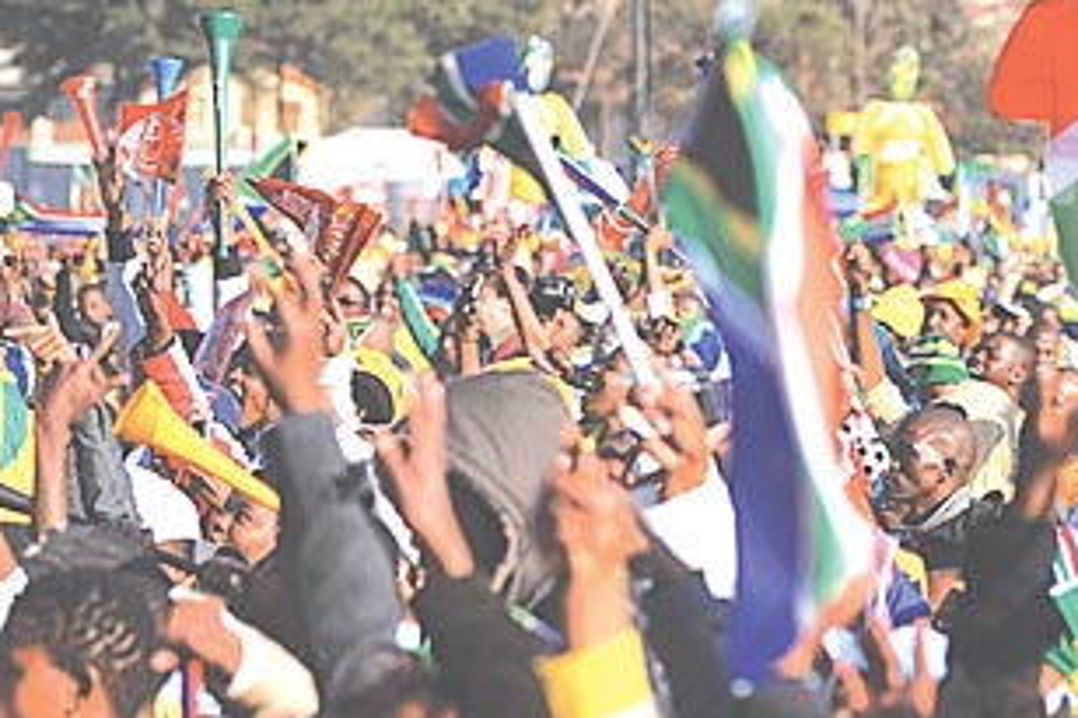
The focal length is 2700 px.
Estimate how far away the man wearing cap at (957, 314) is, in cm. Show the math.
Opposite edges: (958, 278), (958, 346)
Physical size ≈ 30.3 cm
Size in pixels = 346 - 278 = 68 px
Depth = focal length · physical size / size in pixels = 2700 · 30.3 / 68 = 1203.1 cm
